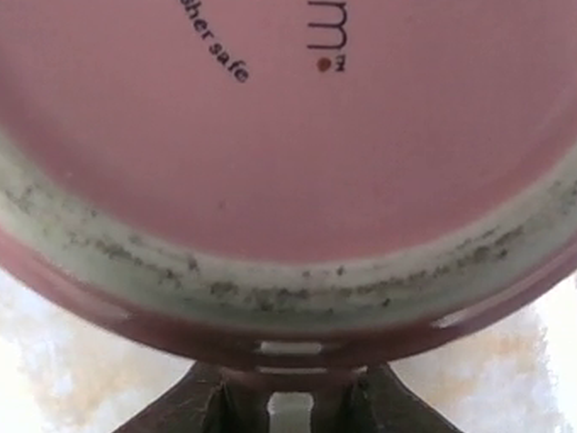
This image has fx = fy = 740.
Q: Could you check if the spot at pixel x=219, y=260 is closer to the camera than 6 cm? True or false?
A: false
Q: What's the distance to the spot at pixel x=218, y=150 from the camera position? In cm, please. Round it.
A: 8 cm
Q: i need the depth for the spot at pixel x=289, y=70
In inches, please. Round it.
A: 3 in
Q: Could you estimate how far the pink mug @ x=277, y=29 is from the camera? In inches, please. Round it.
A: 3 in
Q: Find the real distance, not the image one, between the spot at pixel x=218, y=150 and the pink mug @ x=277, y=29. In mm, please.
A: 15 mm
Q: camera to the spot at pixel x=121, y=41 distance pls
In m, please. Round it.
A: 0.08 m
